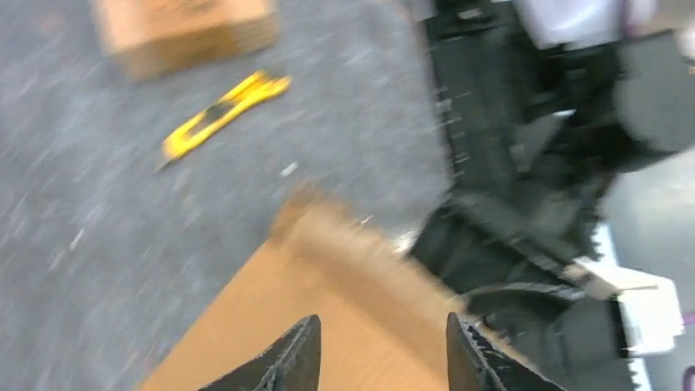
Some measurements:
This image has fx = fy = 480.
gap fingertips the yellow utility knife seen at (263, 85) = 38.9 cm
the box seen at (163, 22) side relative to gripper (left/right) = left
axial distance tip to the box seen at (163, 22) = 35.4 cm
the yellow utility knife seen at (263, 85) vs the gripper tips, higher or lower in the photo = higher
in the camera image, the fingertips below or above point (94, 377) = above
